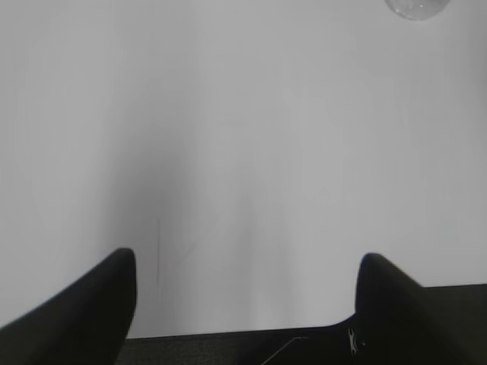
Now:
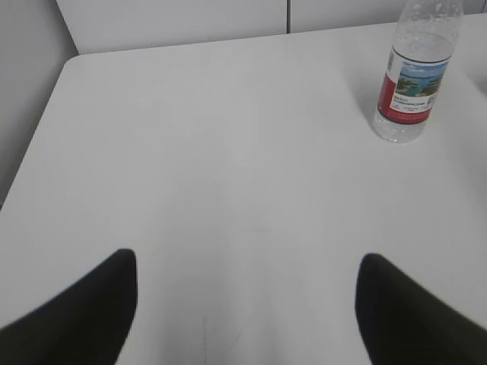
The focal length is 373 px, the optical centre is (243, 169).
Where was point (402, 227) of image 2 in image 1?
[393, 134]
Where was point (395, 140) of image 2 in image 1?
[410, 16]
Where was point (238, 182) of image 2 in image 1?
[206, 56]
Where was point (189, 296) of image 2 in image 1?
[141, 197]
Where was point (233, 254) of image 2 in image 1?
[195, 151]
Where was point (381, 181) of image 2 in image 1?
[381, 72]
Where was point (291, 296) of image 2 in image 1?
[257, 205]
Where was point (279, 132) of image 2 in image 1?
out of view
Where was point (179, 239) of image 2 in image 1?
[129, 126]
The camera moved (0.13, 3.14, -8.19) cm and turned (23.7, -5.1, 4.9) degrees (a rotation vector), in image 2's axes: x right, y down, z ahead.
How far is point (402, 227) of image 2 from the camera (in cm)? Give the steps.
Match in image 1: (393, 134)
Lens distortion: small
With the camera's turn undone = (393, 134) rotated by (-23.7, 5.1, -4.9) degrees = (444, 279)
Disparity in y = 279 - 227 = 52 px
Pixels from centre = 279 - 169 = 110 px
Depth = (focal length * move down - pixels from centre * move ahead) / disparity = (373 * 3.14 - 110 * (-8.19)) / 52 = (1171.22 - (-900.9)) / 52 = 2072.12 / 52 = 39.8 cm
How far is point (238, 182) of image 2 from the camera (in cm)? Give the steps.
Match in image 1: (206, 56)
Lens distortion: small
With the camera's turn undone = (206, 56) rotated by (-23.7, 5.1, -4.9) degrees = (238, 216)
Disparity in y = 216 - 182 = 34 px
Pixels from centre = 216 - 169 = 47 px
Depth = (focal length * move down - pixels from centre * move ahead) / disparity = (373 * 3.14 - 47 * (-8.19)) / 34 = (1171.22 - (-384.93)) / 34 = 1556.15 / 34 = 45.8 cm
